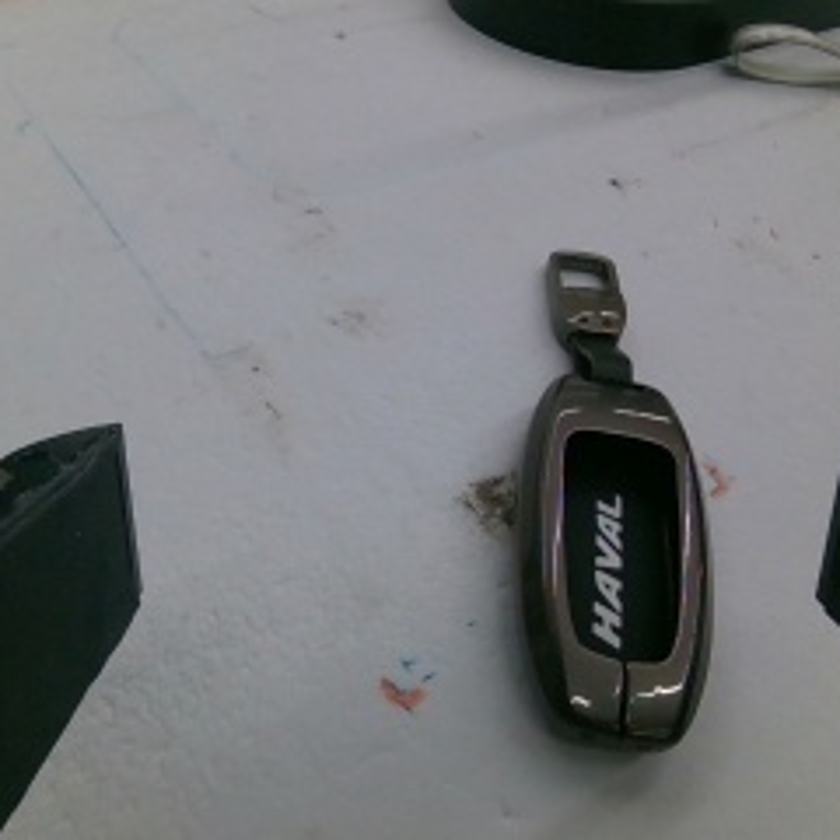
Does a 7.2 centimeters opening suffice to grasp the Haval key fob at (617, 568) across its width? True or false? True
